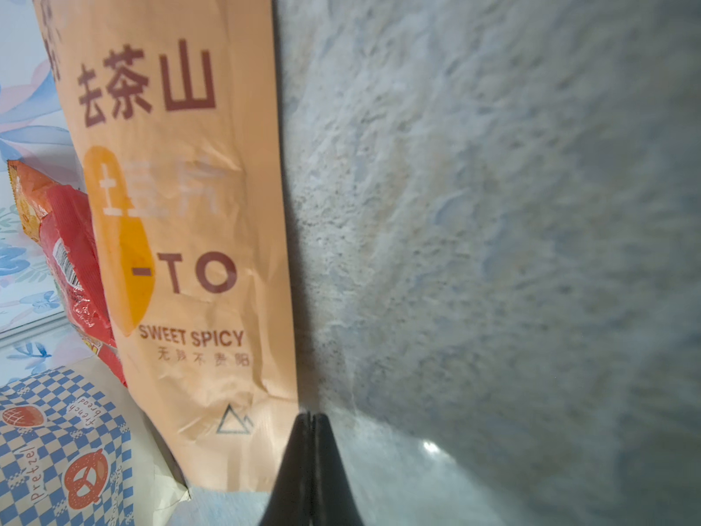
**Question:** In 'the tan pouch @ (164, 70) is ___ the camera than the red fruit-candy packet @ (68, 243)', which phrase, farther from or closer to, would make the sentence wrong? Format: JSON
**Answer:** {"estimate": "farther from"}

**Question:** Using top-left origin pixel coordinates, which of the red fruit-candy packet @ (68, 243) or the tan pouch has the minimum vertical coordinate? Format: JSON
**Answer:** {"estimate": "the tan pouch"}

**Question:** Adding atmospheric haze in post, where far objects fade toward gray, which of the red fruit-candy packet @ (68, 243) or the tan pouch would fade more toward gray? Format: JSON
**Answer:** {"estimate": "the red fruit-candy packet"}

**Question:** If we cropped this photo down to only its right half, would the tan pouch still be in it? Format: JSON
**Answer:** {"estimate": "no"}

**Question:** If the red fruit-candy packet @ (68, 243) is the target, is a leftward correction in the camera view the wrong move? Format: JSON
**Answer:** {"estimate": "no"}

